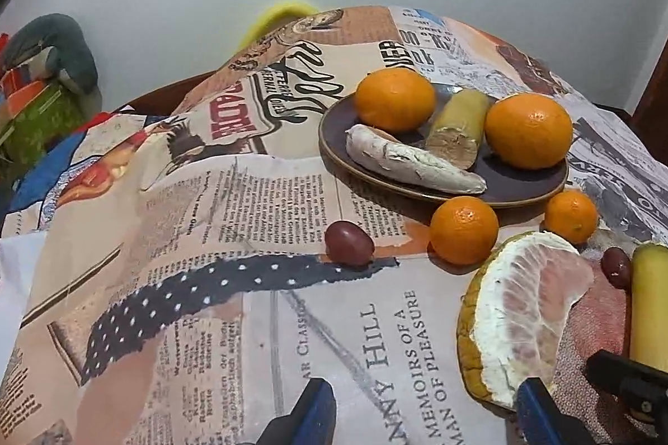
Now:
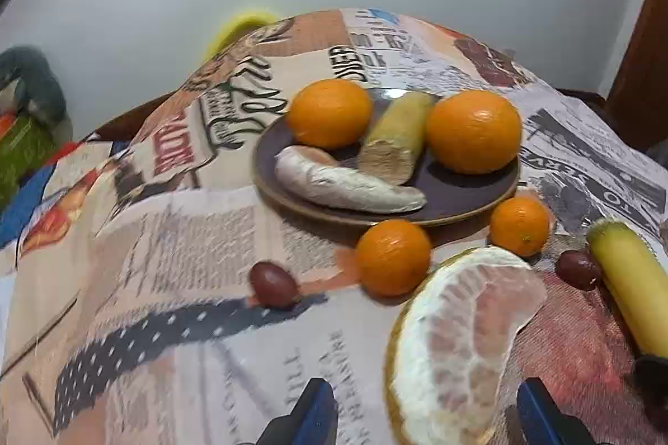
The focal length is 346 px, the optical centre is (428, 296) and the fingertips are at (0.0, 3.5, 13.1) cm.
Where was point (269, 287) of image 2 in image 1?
[348, 244]
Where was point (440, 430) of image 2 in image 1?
[514, 378]
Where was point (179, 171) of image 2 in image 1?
[241, 137]
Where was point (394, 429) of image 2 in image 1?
[468, 379]
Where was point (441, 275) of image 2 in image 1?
[510, 248]
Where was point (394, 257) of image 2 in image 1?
[469, 228]
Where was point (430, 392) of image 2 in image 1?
[506, 344]
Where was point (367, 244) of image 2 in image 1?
[444, 214]
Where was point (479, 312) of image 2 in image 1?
[542, 283]
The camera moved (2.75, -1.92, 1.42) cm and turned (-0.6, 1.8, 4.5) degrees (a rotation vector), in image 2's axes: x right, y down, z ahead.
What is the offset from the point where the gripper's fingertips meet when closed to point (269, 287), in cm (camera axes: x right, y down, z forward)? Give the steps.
Match in image 1: (348, 244)
Lens distortion: too large to triangulate
Estimated depth ≈ 14.9 cm
Right of the camera ≈ -7.4 cm
Down from the camera ≈ -0.4 cm
Offset = (right, down, depth) - fingertips = (-7.4, -0.4, 14.9) - (0.0, 3.5, 13.1) = (-7.4, -3.9, 1.8) cm
Is that point where the fingertips would close? no
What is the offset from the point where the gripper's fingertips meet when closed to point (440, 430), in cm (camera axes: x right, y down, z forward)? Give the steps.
Match in image 1: (514, 378)
Lens distortion: small
Without the rotation = (514, 378) rotated by (0.6, -1.8, -4.5) degrees = (508, 367)
Disparity in x = 508 - 440 = 68 px
Pixels from centre = 508 - 428 = 80 px
Depth = (focal length · move right - pixels from centre · move ahead) / disparity = (346 · 2.75 - 80 · 1.42) / 68 = (951.5 - 113.6) / 68 = 837.9 / 68 = 12.3 cm
Right of the camera ≈ 0.5 cm
Down from the camera ≈ 5.1 cm
Offset = (right, down, depth) - fingertips = (0.5, 5.1, 12.3) - (0.0, 3.5, 13.1) = (0.5, 1.6, -0.8) cm
Is that point where the fingertips would close? maybe
